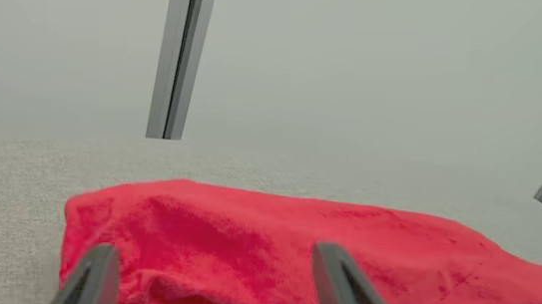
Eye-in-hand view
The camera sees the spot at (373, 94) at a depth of 75.7 centimeters.
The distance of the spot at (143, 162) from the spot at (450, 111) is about 62.2 centimeters.
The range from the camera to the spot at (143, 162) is 34.5 centimeters.
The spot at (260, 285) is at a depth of 21.6 centimeters.
